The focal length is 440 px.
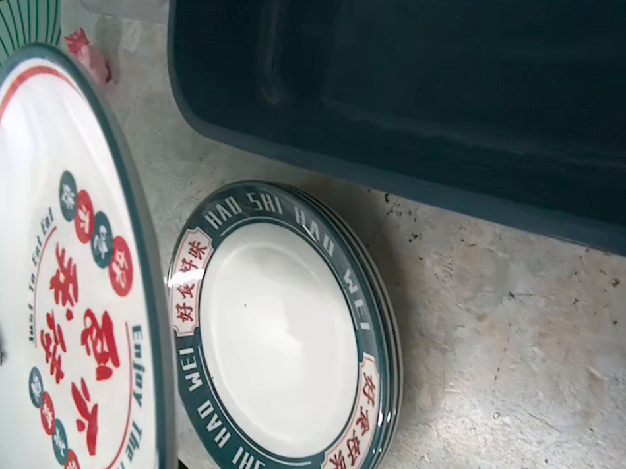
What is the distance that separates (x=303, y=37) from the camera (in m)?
0.279

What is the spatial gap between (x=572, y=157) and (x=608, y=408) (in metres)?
0.099

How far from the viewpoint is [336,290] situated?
267mm

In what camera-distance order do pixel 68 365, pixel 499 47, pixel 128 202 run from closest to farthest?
1. pixel 128 202
2. pixel 68 365
3. pixel 499 47

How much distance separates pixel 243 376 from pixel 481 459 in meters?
0.165

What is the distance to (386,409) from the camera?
226mm

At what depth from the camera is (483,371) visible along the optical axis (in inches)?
9.12

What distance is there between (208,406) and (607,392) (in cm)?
24.9

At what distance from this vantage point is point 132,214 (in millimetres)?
98

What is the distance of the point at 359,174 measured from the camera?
184 mm

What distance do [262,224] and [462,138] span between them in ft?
0.416

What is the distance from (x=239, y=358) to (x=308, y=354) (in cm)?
7.0

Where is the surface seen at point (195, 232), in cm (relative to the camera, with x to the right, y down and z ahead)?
(-8.9, -0.1, 32.6)

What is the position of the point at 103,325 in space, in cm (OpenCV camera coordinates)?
(-7.2, 2.9, 14.2)

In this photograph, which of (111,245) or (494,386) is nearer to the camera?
(111,245)

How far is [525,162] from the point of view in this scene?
0.208 meters

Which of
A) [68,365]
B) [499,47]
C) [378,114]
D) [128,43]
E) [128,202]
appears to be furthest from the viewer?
[128,43]

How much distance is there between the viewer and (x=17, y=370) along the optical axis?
197mm

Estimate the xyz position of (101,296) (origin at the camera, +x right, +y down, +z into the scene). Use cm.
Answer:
(-7.2, 2.0, 14.2)

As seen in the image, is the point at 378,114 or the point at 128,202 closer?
the point at 128,202

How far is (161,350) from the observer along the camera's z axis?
0.311 feet

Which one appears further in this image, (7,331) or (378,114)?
(378,114)

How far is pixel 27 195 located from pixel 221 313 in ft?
0.600
